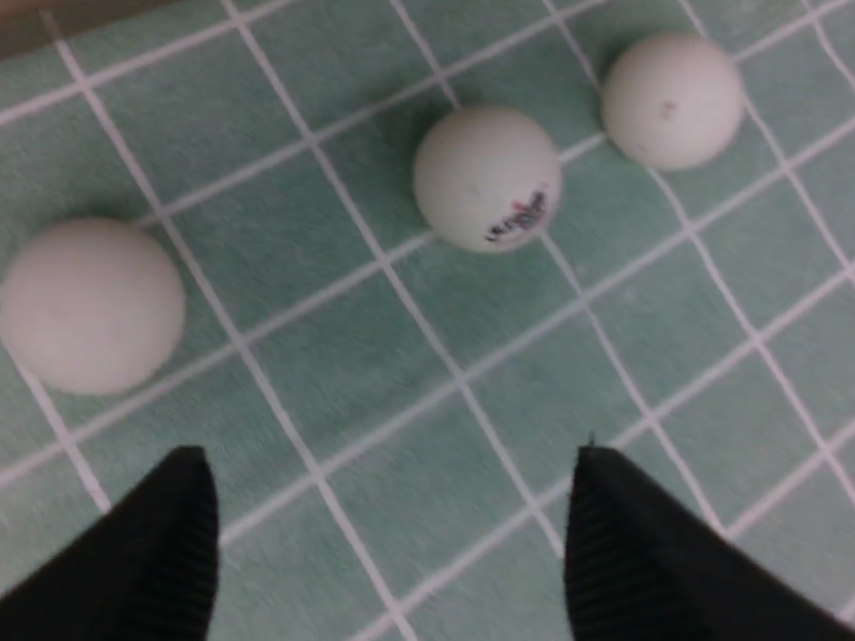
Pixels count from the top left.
Q1. How wide does the hand have to open to take the ball at (92, 298)?
A) 7.3 inches
B) 3.4 inches
C) 1.6 inches
A1. C

Q2. camera to the ball at (92, 298) distance pls
A) 4.2 inches
B) 8.1 inches
C) 2.2 inches
A2. B

